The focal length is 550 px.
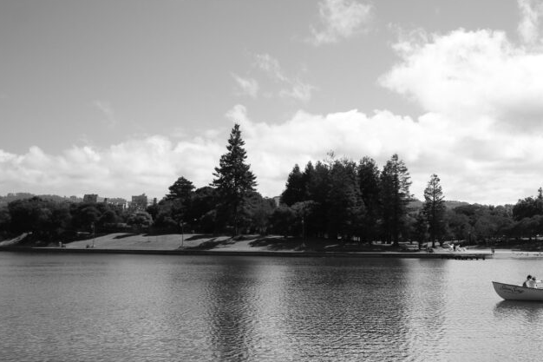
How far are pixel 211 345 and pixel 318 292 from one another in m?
24.9

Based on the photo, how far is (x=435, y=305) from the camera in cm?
4302

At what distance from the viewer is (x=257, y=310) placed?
4097 centimetres

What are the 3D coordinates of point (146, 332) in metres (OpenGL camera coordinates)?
(-7.19, -8.87, -32.36)

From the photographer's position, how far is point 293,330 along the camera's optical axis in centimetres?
3253

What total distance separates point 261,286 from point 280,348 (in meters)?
30.0

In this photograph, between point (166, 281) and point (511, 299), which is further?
point (166, 281)

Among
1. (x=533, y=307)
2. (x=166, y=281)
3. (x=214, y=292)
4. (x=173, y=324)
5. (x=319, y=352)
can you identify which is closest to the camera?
(x=319, y=352)

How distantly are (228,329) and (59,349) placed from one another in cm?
948

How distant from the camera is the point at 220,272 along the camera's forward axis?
77.6m

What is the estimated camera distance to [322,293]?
50681 mm

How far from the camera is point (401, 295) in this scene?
4936 cm

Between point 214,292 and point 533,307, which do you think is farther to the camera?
point 214,292

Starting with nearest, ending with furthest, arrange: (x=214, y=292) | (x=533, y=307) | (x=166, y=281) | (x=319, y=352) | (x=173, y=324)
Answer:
(x=319, y=352)
(x=173, y=324)
(x=533, y=307)
(x=214, y=292)
(x=166, y=281)

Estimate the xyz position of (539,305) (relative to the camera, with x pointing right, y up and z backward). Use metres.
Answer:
(22.70, -10.54, -43.76)

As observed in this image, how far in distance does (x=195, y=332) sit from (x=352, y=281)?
32504mm

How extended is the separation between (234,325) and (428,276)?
4185 cm

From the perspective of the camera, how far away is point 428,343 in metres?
28.2

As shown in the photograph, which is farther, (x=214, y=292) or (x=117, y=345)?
(x=214, y=292)

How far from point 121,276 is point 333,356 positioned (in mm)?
51389

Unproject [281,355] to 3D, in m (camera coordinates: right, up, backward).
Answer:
(0.49, -8.40, -25.94)

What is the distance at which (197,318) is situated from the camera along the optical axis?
37.7 meters

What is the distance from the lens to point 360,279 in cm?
6510
